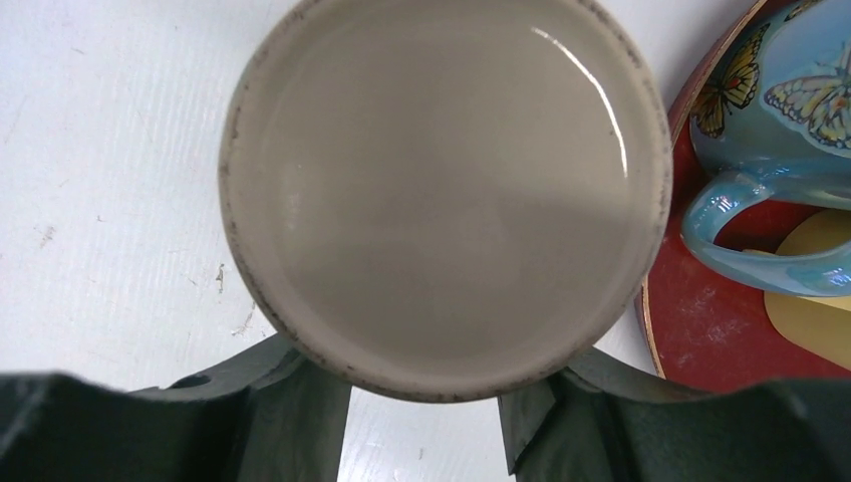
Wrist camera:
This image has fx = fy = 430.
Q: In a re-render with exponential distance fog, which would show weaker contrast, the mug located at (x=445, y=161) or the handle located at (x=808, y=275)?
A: the handle
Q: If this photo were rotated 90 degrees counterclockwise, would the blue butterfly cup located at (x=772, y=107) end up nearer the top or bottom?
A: top
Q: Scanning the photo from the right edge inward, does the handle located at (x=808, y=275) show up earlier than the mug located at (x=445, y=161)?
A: yes
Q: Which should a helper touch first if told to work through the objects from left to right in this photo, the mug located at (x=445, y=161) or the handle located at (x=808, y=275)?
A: the mug
